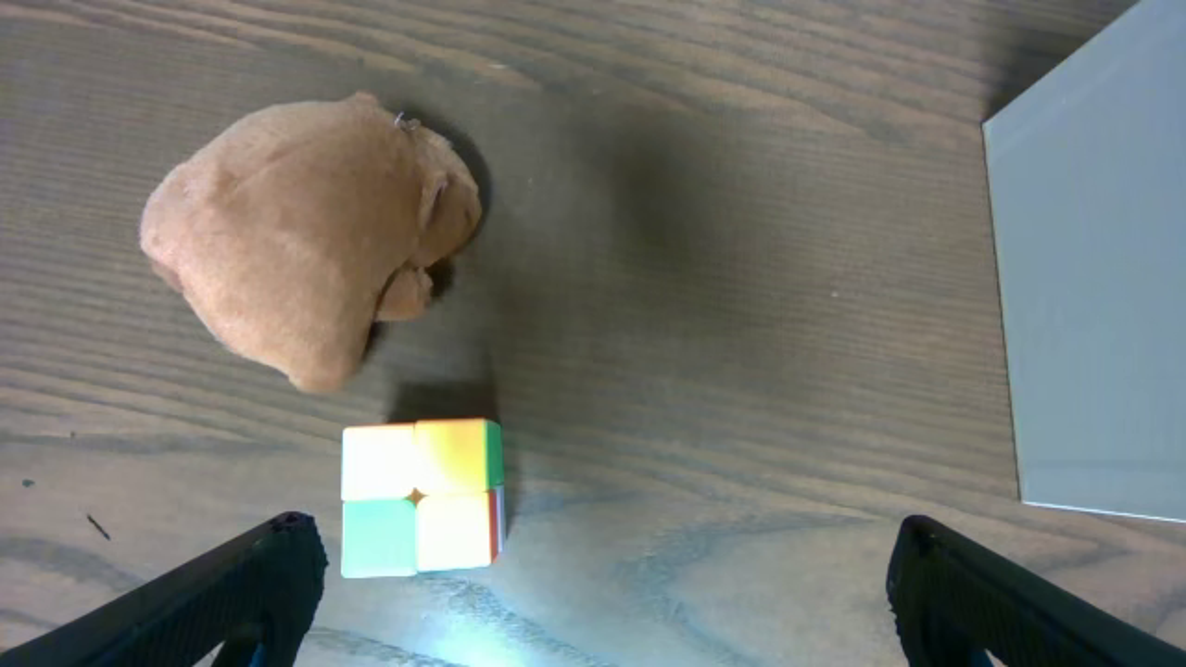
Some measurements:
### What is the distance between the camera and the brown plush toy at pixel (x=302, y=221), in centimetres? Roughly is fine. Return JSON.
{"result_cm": 19}

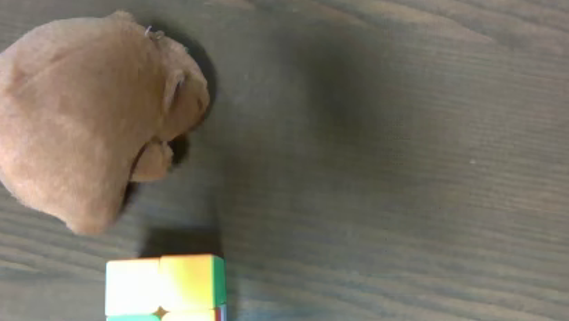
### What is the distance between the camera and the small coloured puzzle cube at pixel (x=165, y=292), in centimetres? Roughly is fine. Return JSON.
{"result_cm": 20}

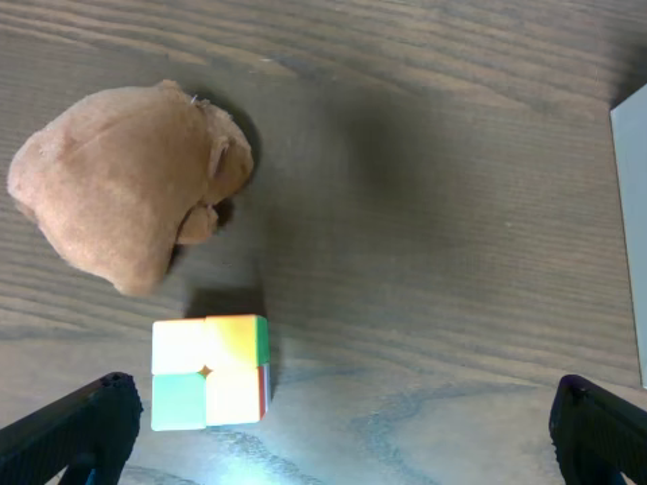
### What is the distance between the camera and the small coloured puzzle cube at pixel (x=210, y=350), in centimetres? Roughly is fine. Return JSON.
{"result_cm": 20}

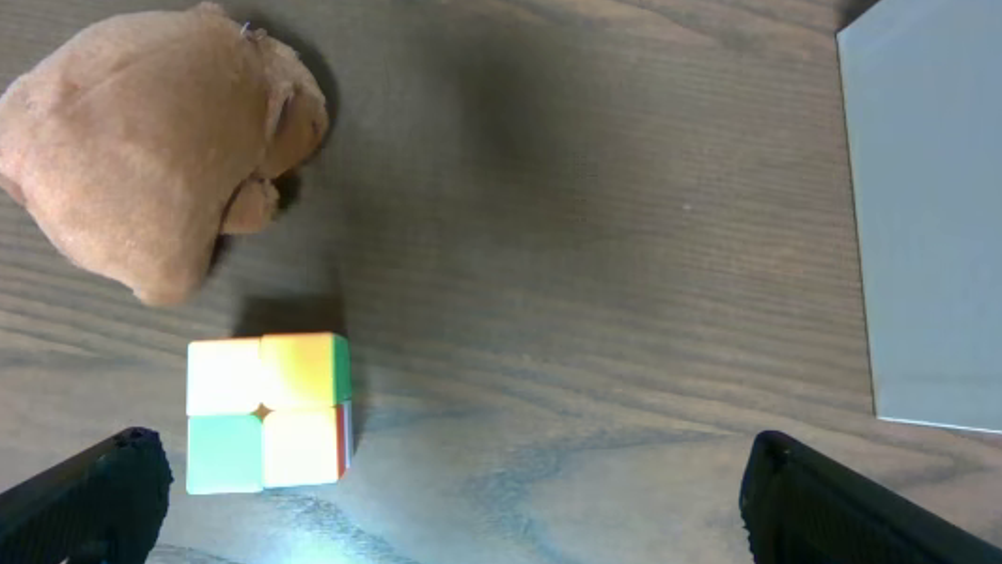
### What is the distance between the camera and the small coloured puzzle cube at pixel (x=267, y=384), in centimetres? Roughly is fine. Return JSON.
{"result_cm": 20}

